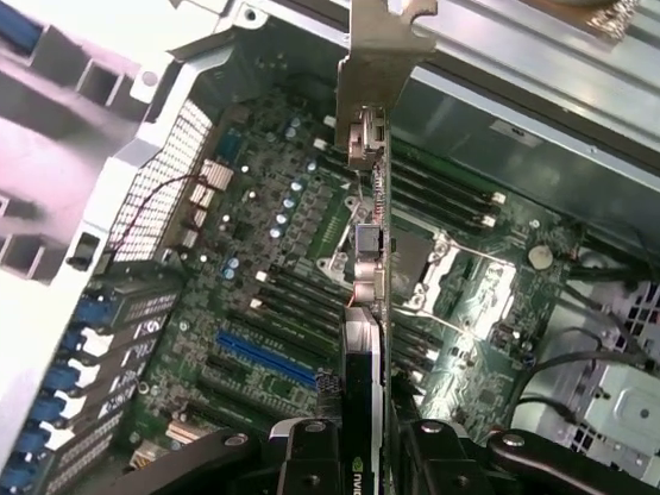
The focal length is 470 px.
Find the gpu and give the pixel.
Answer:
(370,255)

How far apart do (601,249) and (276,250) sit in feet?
0.897

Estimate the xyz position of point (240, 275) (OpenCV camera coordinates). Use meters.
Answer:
(-0.073, 0.023, 0.386)

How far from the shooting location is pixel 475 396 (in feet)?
1.246

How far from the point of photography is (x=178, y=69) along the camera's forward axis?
10.06 inches

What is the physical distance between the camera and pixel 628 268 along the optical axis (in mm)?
388

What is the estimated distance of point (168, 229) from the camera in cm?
35.5

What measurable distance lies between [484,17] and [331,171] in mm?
198

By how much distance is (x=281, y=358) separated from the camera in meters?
0.383

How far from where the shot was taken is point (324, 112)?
38.2cm

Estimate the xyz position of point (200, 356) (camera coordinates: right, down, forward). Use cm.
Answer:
(-10.6, 8.9, 38.7)

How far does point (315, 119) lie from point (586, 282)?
0.882 ft

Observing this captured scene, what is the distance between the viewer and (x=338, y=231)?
0.384 metres

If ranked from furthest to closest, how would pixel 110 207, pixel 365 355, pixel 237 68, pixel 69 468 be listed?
pixel 69 468 > pixel 237 68 > pixel 110 207 > pixel 365 355

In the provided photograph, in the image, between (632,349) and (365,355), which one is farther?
(632,349)

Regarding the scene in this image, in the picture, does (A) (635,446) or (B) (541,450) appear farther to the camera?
(A) (635,446)

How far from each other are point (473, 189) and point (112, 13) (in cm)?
34.8

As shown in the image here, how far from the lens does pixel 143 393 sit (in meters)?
0.387
